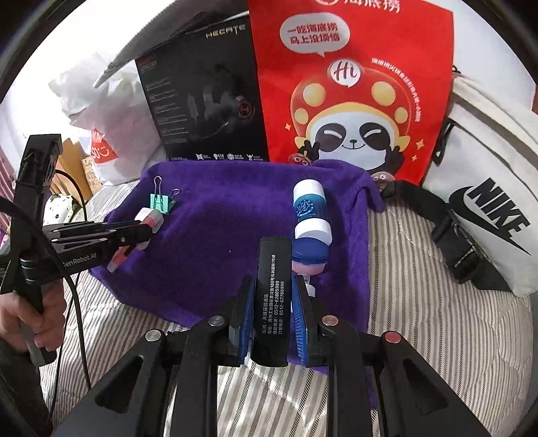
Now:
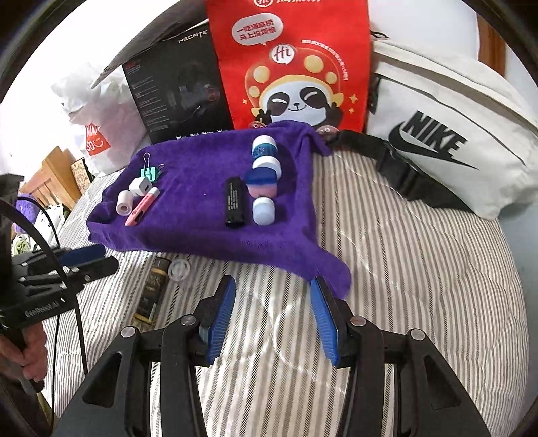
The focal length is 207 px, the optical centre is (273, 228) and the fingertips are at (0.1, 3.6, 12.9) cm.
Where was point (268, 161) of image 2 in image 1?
[318, 226]
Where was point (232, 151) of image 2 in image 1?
[266, 189]
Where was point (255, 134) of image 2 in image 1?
[297, 174]
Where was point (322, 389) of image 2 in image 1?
out of view
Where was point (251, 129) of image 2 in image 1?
[292, 165]
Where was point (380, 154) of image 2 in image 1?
[441, 223]
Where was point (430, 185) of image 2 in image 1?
[484, 269]
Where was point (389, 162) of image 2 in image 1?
[450, 235]
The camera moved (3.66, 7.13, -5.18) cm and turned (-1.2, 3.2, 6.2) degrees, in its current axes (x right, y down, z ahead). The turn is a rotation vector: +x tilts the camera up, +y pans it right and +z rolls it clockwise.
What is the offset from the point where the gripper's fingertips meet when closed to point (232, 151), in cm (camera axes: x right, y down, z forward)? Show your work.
Match in image 1: (266, 189)
Lens distortion: too large to triangulate
Depth by eye ~ 32.0 cm
Right of the camera ~ -6.7 cm
Down from the camera ~ -12.6 cm
From the fingertips = (right, down, depth) - fingertips = (-6.7, -12.6, 32.0) - (0.1, 3.6, 12.9) = (-6.8, -16.2, 19.1) cm
Would closing now pinch that exact spot? no
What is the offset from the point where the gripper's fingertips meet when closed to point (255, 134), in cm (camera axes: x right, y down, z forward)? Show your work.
Match in image 1: (297, 174)
Lens distortion: too large to triangulate
Depth by eye ~ 30.1 cm
Right of the camera ~ -2.8 cm
Down from the camera ~ -14.7 cm
From the fingertips = (right, down, depth) - fingertips = (-2.8, -14.7, 30.1) - (0.1, 3.6, 12.9) = (-2.9, -18.3, 17.2) cm
Would closing now pinch that exact spot? no
